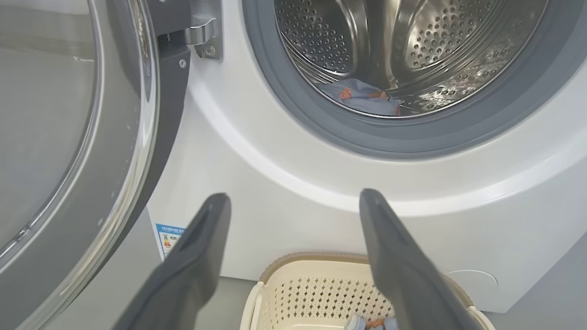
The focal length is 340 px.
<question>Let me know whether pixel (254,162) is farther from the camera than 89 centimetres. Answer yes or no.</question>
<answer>No.</answer>
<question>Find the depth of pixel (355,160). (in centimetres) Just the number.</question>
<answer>40.0</answer>
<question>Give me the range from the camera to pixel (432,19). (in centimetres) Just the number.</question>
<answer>57.5</answer>
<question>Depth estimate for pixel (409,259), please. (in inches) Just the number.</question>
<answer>3.3</answer>
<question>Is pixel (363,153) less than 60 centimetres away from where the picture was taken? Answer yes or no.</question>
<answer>Yes.</answer>
